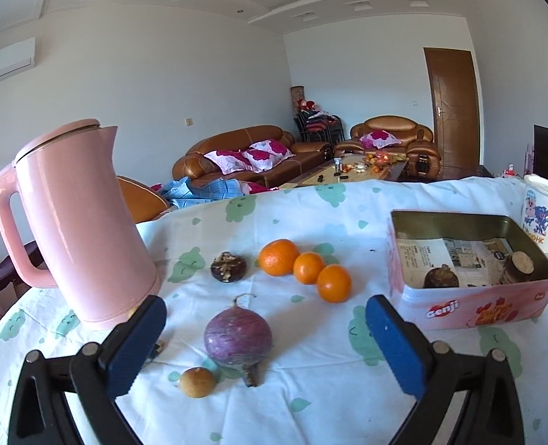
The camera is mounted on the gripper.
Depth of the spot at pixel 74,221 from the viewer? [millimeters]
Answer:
180 millimeters
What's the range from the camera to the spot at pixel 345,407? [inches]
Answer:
4.8 inches
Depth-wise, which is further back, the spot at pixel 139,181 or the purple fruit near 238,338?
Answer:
the spot at pixel 139,181
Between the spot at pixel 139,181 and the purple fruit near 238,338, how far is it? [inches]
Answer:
98.8 inches
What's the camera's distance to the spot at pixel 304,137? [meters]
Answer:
3.970 meters
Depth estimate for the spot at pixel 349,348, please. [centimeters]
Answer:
17.0 centimeters
